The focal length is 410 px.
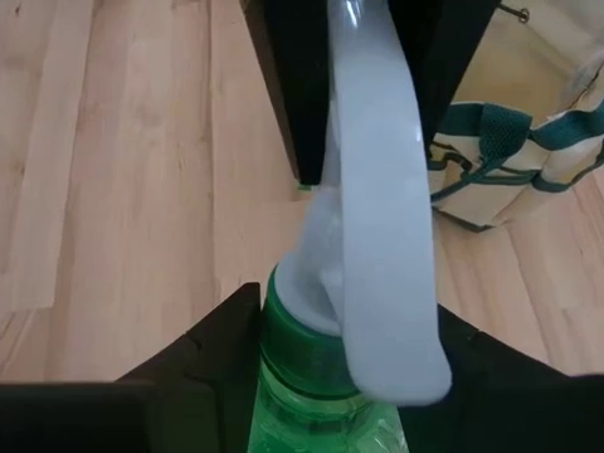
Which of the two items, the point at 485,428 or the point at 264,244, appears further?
the point at 264,244

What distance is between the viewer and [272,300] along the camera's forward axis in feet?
0.29

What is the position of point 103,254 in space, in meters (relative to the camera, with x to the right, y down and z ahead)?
(-0.175, 0.025, 0.350)

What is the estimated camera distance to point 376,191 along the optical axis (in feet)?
0.21

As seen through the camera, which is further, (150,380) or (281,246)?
(281,246)

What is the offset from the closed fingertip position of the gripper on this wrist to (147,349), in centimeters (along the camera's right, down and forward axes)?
(-12.9, 8.0, 21.1)

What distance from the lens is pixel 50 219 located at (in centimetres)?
36.2

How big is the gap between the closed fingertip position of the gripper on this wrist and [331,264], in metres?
0.04

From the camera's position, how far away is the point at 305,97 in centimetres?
7.3

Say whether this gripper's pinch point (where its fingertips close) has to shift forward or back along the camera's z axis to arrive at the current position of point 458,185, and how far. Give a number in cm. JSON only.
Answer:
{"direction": "forward", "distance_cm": 14.9}

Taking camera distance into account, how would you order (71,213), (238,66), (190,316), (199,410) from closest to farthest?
1. (199,410)
2. (190,316)
3. (71,213)
4. (238,66)

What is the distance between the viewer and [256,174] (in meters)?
0.38

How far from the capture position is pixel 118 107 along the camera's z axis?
40.8 centimetres

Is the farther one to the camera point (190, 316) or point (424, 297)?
point (190, 316)

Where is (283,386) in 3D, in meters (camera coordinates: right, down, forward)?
(-0.004, 0.036, 0.090)

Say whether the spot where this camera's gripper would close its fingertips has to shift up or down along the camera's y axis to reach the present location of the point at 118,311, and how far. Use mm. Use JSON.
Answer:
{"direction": "down", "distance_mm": 52}

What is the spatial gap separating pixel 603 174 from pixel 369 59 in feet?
1.34

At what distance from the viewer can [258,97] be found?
41.3 cm

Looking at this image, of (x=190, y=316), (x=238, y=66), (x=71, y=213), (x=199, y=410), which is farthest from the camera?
(x=238, y=66)

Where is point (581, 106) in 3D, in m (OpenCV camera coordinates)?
(0.160, -0.069, 0.240)

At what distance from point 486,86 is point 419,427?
1.044ft

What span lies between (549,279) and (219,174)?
0.30 m

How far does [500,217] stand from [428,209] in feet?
0.96

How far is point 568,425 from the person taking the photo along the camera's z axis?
1.79 inches

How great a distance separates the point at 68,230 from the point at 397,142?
1.212 ft

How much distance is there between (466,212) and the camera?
0.33m
